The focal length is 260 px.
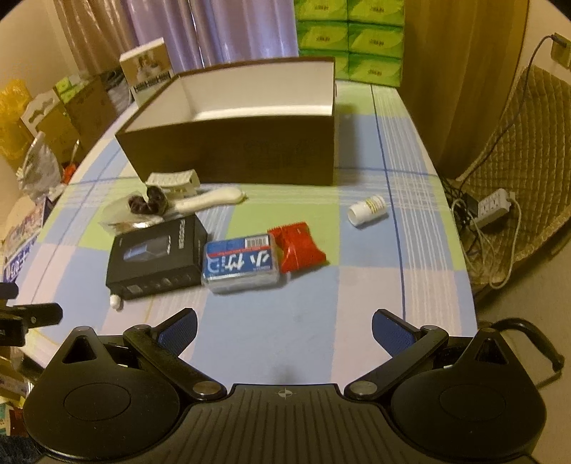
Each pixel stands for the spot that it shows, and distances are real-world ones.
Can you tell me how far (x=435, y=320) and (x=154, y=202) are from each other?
1.259 ft

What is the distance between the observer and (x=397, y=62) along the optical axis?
0.465 m

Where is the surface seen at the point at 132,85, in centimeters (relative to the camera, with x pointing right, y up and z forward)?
(-40.2, 42.5, 52.8)

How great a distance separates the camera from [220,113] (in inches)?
20.22

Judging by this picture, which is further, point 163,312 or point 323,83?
point 323,83

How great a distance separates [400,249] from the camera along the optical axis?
0.305m

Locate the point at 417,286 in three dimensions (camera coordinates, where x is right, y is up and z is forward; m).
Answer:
(0.150, -0.045, 0.277)

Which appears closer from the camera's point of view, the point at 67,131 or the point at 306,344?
the point at 306,344

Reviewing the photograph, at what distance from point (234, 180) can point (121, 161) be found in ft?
1.009

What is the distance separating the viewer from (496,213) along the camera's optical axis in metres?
0.558

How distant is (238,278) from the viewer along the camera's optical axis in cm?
27.7

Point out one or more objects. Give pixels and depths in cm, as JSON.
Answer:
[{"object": "blue tissue pack", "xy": [242, 264], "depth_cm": 28.0}, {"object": "open brown box", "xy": [232, 153], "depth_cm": 33.9}, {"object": "red packet", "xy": [298, 246], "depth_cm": 29.0}, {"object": "white bottle", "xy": [367, 210], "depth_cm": 31.4}, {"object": "black shaver box", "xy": [156, 257], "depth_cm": 27.9}, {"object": "power strip", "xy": [494, 207], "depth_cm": 56.1}]

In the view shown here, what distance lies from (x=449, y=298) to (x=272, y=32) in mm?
1423

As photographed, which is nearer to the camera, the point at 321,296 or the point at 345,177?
the point at 321,296

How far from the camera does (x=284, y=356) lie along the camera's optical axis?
252 mm

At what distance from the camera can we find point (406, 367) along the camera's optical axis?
6.4 centimetres

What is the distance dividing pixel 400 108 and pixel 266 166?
1.148 ft

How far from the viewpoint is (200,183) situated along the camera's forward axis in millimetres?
400
